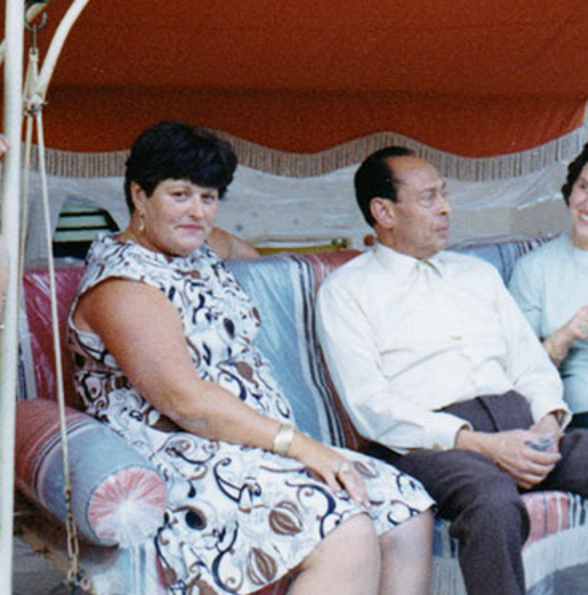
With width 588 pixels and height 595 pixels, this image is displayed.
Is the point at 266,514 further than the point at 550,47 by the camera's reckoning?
No

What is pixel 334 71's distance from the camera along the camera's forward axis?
11.7 feet

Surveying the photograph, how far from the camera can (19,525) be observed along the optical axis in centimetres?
274

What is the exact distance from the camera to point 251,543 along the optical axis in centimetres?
232

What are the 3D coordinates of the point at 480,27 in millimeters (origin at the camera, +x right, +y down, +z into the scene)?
(510, -737, 3318)

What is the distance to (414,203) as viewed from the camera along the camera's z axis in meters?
3.00

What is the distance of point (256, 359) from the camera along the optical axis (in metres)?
2.77

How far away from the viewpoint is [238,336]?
2.74 metres

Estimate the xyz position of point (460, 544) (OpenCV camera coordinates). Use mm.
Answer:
(338, 498, 2516)

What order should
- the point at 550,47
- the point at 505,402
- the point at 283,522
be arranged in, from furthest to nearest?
the point at 550,47, the point at 505,402, the point at 283,522

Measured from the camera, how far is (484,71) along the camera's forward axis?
375 cm

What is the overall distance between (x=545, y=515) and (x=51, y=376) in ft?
3.91

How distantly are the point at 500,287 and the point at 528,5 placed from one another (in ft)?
2.44

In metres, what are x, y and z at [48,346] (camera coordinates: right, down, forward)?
(-0.59, 0.12, 2.99)

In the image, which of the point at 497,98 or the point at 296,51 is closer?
the point at 296,51

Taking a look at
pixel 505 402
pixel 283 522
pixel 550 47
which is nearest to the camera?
pixel 283 522

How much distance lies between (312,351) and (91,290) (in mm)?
823

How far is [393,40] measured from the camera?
3350 mm

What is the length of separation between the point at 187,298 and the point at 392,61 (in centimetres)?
124

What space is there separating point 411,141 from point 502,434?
1.52 metres

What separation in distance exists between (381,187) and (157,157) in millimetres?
636

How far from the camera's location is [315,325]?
10.7ft
